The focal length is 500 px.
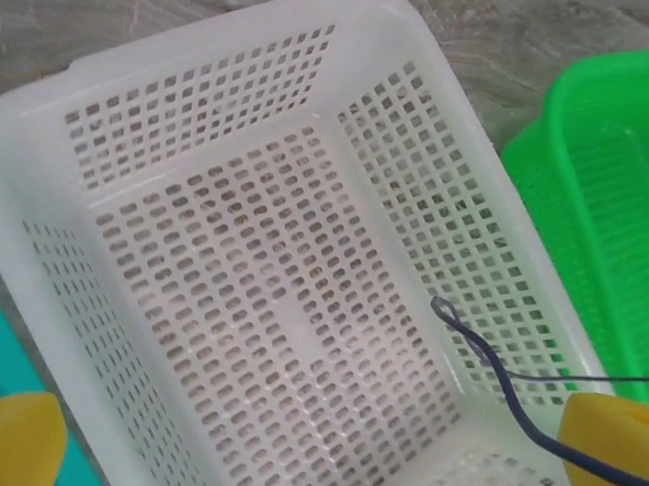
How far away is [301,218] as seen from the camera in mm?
359

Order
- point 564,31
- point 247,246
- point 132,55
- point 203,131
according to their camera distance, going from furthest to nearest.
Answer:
point 564,31 → point 247,246 → point 203,131 → point 132,55

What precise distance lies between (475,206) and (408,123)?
7.0cm

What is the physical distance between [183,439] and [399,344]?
16.8 cm

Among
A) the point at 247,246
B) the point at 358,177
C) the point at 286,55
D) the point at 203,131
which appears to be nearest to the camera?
the point at 286,55

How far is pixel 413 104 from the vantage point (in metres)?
0.33

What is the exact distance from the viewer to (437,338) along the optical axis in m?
0.39

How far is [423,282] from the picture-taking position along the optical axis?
37.8cm

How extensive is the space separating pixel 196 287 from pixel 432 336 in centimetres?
18.3

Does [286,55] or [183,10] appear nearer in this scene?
[286,55]

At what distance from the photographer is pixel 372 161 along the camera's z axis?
365 millimetres

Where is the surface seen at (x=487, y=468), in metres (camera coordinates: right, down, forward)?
(0.109, 0.152, 0.341)

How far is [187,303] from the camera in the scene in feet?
1.05

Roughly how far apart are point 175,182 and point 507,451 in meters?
0.29

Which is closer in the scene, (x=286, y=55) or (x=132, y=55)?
(x=132, y=55)

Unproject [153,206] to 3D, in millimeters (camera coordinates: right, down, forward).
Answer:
(-112, -24, 320)

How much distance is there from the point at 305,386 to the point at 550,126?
248 millimetres

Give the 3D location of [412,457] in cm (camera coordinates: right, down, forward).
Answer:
(6.4, 15.7, 36.9)

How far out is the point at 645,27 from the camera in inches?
22.70

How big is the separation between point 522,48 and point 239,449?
441mm

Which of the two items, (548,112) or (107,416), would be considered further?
(548,112)

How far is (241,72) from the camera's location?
0.28 m

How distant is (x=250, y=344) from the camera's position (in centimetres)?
33.5
